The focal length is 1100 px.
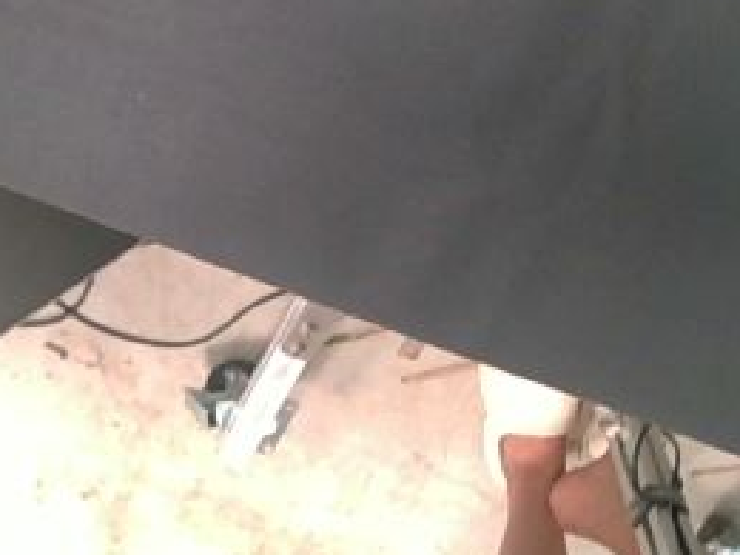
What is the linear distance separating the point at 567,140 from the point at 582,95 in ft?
0.04

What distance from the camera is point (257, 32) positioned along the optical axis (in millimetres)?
250

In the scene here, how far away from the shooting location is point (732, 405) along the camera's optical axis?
315 millimetres

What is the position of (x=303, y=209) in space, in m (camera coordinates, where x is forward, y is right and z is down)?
(0.280, -0.017, -0.018)

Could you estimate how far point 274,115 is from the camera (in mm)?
264

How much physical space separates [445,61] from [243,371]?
1194 millimetres

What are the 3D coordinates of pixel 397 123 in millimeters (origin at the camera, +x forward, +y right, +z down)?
(265, 6, -38)

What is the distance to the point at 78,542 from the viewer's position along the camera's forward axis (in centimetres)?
156.2

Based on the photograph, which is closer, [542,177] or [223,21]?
[223,21]

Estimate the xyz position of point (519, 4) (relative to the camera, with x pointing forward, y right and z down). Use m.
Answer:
(0.247, 0.034, -0.062)

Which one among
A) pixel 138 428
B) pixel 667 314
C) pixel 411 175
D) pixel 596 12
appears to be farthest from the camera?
pixel 138 428

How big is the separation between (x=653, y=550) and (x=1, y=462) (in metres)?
0.84

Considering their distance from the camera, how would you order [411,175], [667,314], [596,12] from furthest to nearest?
[667,314] → [411,175] → [596,12]

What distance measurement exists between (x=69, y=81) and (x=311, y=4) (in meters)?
0.06

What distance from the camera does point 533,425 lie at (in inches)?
55.24

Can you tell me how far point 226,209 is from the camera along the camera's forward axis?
0.918 ft

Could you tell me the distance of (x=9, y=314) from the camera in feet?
2.94

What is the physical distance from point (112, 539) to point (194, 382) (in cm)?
29.2

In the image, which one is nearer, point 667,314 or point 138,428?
point 667,314

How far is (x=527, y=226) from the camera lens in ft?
0.93

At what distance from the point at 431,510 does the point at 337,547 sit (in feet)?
0.47

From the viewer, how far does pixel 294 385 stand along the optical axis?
4.767ft
